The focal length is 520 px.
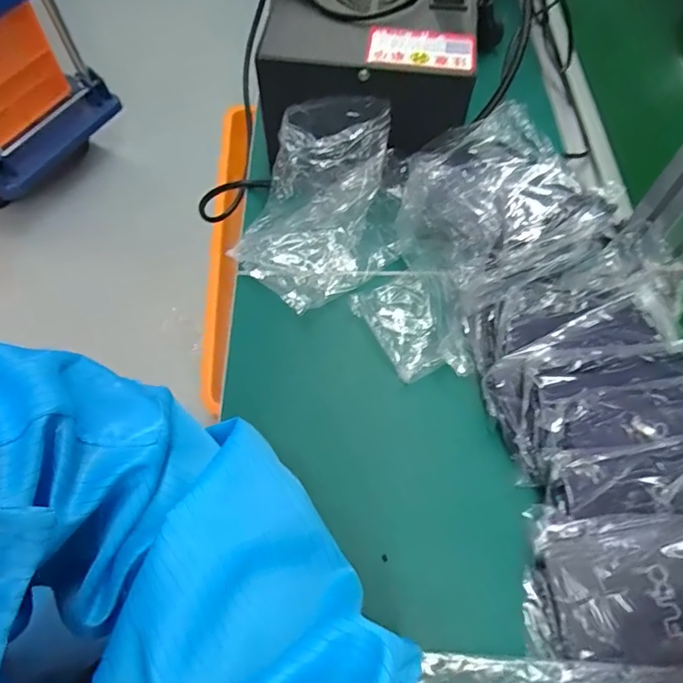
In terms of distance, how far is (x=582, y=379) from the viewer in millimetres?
315

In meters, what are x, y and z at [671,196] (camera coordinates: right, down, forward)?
(0.215, -0.094, 0.336)

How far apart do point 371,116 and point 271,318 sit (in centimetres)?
16.9

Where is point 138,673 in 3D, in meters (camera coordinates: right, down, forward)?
(-0.089, 0.146, 0.227)

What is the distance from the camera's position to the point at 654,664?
270 mm

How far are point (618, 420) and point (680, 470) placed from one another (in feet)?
0.148

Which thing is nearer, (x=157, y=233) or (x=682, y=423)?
(x=682, y=423)

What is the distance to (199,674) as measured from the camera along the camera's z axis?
0.219 metres

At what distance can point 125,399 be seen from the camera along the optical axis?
0.279 m

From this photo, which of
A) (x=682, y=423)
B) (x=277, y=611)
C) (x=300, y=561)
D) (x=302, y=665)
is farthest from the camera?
(x=682, y=423)

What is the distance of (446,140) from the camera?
1.311ft

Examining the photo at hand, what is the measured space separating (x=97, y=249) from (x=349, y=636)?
55.17 inches

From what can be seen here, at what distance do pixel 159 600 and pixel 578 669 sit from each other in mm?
222

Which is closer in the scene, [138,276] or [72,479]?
[72,479]

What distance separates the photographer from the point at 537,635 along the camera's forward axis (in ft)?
0.959

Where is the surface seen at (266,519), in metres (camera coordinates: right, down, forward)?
(-0.040, 0.096, 0.276)

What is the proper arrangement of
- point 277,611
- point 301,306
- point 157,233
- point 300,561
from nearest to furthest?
point 277,611, point 300,561, point 301,306, point 157,233

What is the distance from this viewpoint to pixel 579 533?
0.294 m

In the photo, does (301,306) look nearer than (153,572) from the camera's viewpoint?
No

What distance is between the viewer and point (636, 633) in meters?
0.276

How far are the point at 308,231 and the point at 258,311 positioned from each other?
0.079 meters

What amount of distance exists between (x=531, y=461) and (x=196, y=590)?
8.26 inches

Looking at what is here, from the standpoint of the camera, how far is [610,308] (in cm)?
34.0
